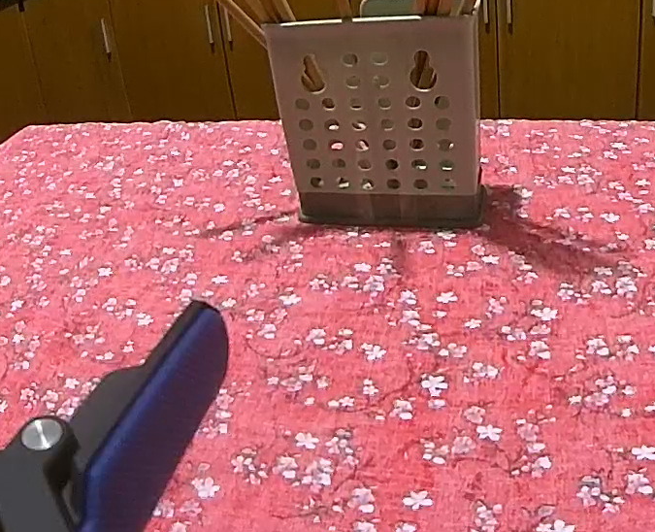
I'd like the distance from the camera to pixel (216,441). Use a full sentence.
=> By my estimate, pixel (216,441) is 27.6 cm from the camera.
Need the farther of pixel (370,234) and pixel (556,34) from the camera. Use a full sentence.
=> Of pixel (370,234) and pixel (556,34), the one farther from the camera is pixel (556,34).
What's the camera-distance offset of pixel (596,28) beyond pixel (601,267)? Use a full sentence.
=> Subtracting the depth of pixel (601,267) from that of pixel (596,28) gives 97.3 cm.
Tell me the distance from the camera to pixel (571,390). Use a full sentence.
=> Pixel (571,390) is at a depth of 26.1 cm.
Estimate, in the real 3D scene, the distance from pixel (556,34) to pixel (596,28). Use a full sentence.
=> The vector from pixel (556,34) to pixel (596,28) has a length of 10.6 cm.
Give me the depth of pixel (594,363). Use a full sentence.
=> Relative to the camera, pixel (594,363) sits at a depth of 27.1 cm.
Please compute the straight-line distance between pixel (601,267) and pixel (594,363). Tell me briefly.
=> Straight-line distance, pixel (601,267) to pixel (594,363): 8.1 cm.
